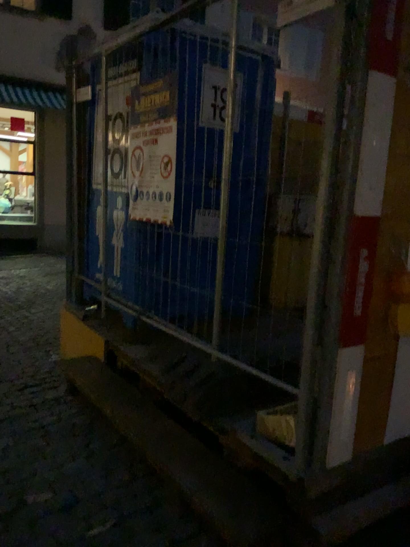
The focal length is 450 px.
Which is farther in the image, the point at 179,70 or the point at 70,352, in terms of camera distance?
the point at 70,352

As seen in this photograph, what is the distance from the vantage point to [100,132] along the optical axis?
3756 mm

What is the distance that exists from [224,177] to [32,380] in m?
2.46

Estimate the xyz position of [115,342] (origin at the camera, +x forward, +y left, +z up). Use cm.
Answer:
(337, 66, -55)

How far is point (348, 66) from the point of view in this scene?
5.21ft

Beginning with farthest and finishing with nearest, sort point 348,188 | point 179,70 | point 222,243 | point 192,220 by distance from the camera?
point 179,70 > point 192,220 > point 222,243 > point 348,188

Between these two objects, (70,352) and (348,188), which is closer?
(348,188)

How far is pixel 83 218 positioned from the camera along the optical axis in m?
4.21

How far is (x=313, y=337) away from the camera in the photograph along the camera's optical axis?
1.74m

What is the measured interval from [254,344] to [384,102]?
1.79 meters

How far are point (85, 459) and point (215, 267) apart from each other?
1.30 m

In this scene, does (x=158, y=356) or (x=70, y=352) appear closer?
(x=158, y=356)

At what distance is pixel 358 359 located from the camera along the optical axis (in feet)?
5.96

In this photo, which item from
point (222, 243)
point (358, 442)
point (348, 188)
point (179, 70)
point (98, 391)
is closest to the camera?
point (348, 188)

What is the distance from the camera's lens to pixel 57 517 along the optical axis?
205 centimetres

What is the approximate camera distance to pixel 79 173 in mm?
4156

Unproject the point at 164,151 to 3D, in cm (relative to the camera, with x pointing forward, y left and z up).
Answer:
(272, 24, 70)

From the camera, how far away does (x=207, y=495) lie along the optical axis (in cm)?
195

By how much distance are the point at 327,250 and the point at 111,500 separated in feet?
5.10

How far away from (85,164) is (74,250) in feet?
2.69

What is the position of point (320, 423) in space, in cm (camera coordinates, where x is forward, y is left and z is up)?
(180, -46, -62)

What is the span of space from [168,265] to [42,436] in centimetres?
134

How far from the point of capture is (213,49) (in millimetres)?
3186
